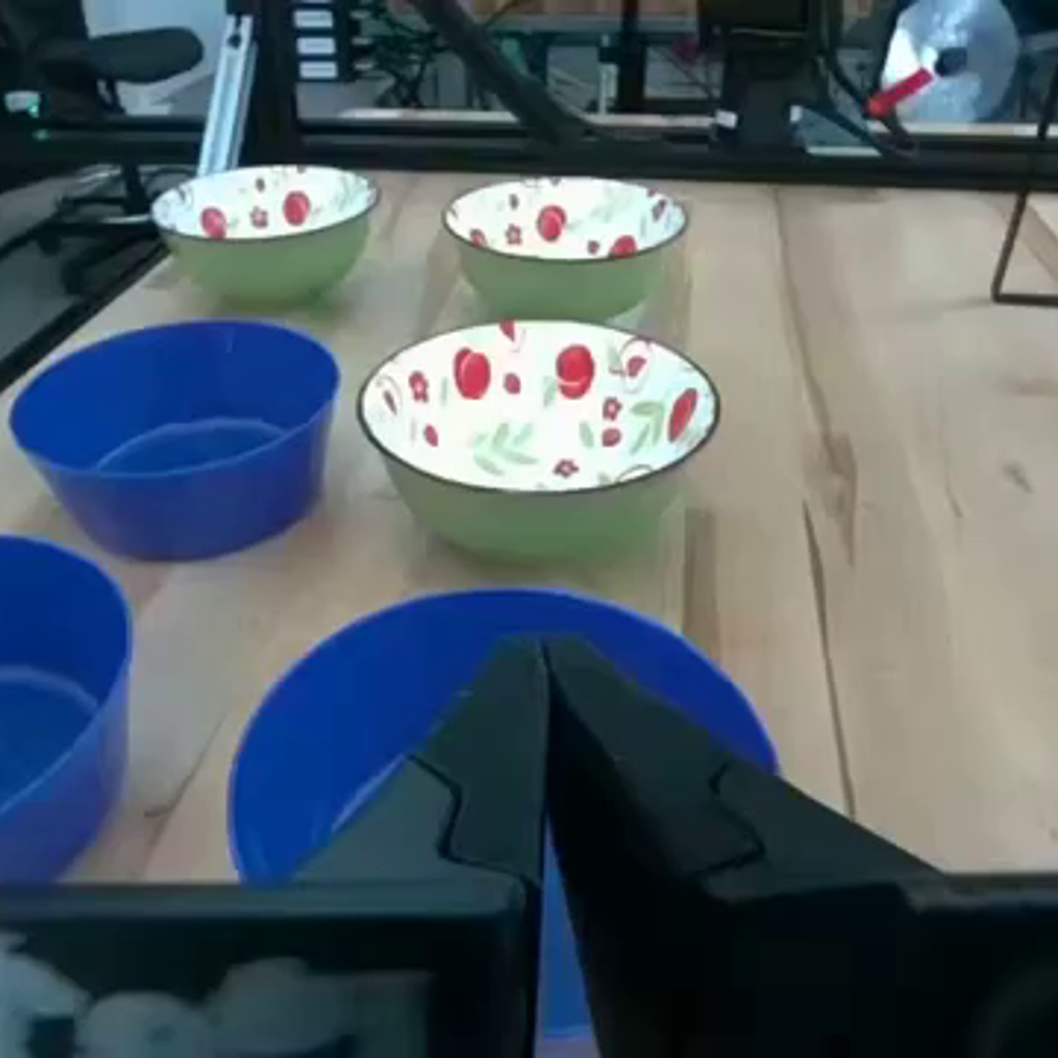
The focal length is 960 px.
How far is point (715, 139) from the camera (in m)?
0.688
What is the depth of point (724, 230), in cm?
60.1
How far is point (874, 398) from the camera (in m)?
0.429
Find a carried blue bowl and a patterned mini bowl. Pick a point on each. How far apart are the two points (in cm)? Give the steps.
Carried blue bowl: at (351, 706), depth ≈ 23.8 cm
Patterned mini bowl: at (260, 207), depth ≈ 55.3 cm
Difference across the image ≈ 24.9 cm
Depth difference = 55.3 − 23.8 = 31.5 cm
Straight-line distance = √(difference across the image² + depth difference²) = √(24.9² + 31.5²) = 40.2 cm
